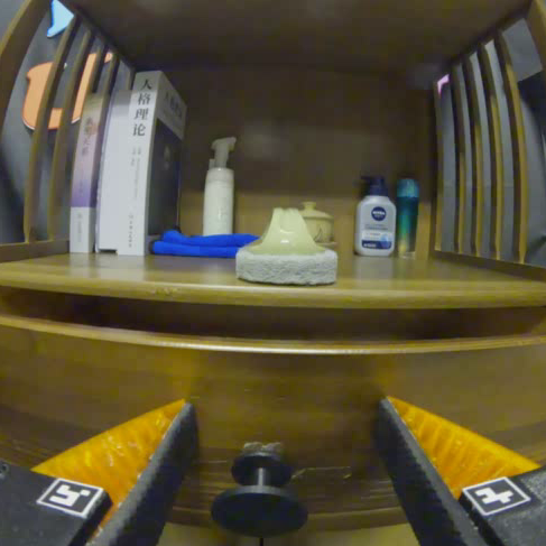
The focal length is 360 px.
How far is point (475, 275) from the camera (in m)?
0.332
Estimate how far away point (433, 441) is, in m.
0.102
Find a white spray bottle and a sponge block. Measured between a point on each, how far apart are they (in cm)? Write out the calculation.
White spray bottle: pixel (218, 207), depth: about 50.8 cm
Sponge block: pixel (283, 269), depth: about 23.3 cm
Gap in the image plane: about 13.9 cm
Depth gap = 50.8 - 23.3 = 27.5 cm
Straight-line distance = sqrt(gap in the image plane^2 + depth gap^2) = sqrt(13.9^2 + 27.5^2) = 30.8 cm
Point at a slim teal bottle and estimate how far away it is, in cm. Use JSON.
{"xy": [407, 191], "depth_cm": 52.4}
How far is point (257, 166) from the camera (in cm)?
54.6
